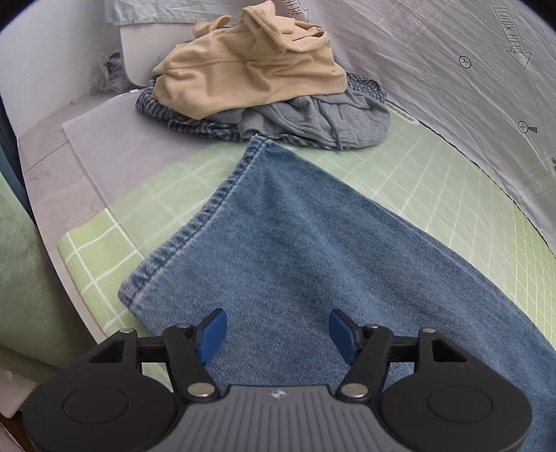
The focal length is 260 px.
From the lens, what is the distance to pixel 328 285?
0.649 ft

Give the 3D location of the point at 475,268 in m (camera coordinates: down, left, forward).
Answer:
(0.016, -0.232, 0.238)

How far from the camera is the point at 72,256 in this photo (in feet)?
0.571

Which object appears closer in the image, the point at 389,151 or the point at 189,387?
the point at 189,387

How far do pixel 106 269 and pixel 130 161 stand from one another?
0.133 metres

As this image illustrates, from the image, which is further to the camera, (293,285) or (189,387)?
(293,285)

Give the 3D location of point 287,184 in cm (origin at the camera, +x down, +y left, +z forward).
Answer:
(-6.5, -1.0, 24.0)

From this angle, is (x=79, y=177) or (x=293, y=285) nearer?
(x=293, y=285)

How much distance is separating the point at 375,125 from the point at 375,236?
20.9cm

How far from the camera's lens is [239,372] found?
0.511 ft

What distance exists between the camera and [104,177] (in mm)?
225

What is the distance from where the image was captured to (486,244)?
291 mm

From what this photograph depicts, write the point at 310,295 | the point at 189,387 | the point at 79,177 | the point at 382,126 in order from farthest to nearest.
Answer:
the point at 382,126 > the point at 79,177 > the point at 310,295 > the point at 189,387

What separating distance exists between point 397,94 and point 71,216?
0.624m

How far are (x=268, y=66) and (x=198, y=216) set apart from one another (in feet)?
0.629

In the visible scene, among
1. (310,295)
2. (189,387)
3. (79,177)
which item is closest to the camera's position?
(189,387)

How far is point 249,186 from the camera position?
0.753 ft

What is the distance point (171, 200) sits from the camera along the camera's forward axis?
0.739ft

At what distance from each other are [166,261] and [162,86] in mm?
232

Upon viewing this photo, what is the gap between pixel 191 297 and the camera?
6.77 inches

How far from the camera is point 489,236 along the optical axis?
11.99 inches

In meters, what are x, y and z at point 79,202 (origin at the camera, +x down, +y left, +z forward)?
(-0.053, 0.204, 0.207)

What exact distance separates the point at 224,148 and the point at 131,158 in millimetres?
109
